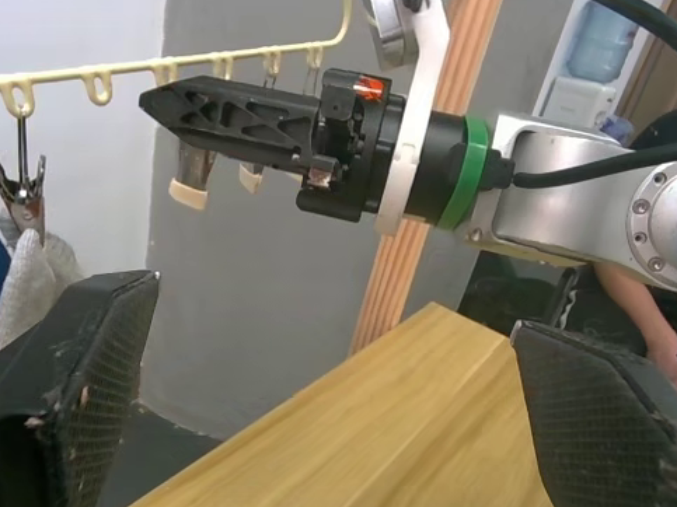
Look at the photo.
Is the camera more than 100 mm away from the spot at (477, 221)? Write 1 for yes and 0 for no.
1
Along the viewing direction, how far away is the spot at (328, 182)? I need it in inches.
9.0 in
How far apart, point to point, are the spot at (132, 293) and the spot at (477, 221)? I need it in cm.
18.1 cm
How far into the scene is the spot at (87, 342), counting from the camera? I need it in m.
0.068 m
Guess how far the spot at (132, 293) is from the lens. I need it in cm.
8.4 cm
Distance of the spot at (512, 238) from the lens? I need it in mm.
241 mm
